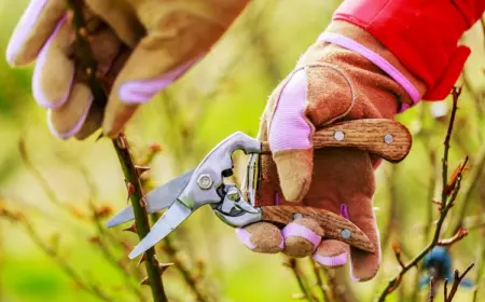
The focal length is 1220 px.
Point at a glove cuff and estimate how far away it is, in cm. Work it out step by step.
Location: (376, 57)
Edge pixels: (331, 23), (421, 95)
Span in the image = √((421 − 331)² + (95 − 23)²) = 115 px
Physical span ≈ 7.6 cm
Distance = focal length × physical span / span in the image = 1220 × 7.6 / 115 = 80.6 cm
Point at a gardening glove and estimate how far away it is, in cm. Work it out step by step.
Location: (327, 168)
Edge pixels: (303, 255), (355, 26)
Span in the image = √((355 − 303)² + (255 − 26)²) = 235 px
Physical span ≈ 14.8 cm
Distance = focal length × physical span / span in the image = 1220 × 14.8 / 235 = 76.8 cm
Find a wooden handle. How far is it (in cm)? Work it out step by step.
Location: (364, 138)
Edge pixels: (263, 142), (411, 138)
Span in the image = √((411 − 263)² + (142 − 138)²) = 148 px
Physical span ≈ 9.4 cm
Distance = focal length × physical span / span in the image = 1220 × 9.4 / 148 = 77.5 cm
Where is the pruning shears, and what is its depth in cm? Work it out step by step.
Location: (246, 203)
Edge pixels: (108, 222), (410, 149)
Span in the image = √((410 − 108)² + (222 − 149)²) = 311 px
Physical span ≈ 19.7 cm
Distance = focal length × physical span / span in the image = 1220 × 19.7 / 311 = 77.3 cm
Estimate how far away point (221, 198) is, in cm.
77.8
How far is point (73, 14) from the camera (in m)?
0.69
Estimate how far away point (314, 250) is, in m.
0.77
